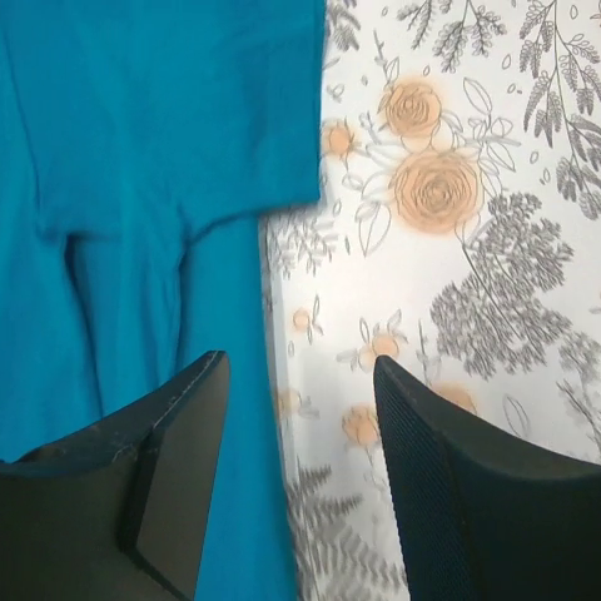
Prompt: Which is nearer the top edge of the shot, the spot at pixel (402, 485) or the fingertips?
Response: The fingertips.

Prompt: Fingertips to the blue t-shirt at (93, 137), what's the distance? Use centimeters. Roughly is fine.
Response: 18 cm.

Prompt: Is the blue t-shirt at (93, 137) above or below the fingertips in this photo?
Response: Above.

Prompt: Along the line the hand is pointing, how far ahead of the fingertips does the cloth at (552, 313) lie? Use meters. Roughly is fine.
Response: 0.06 m.

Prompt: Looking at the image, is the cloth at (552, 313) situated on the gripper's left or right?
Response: Right.

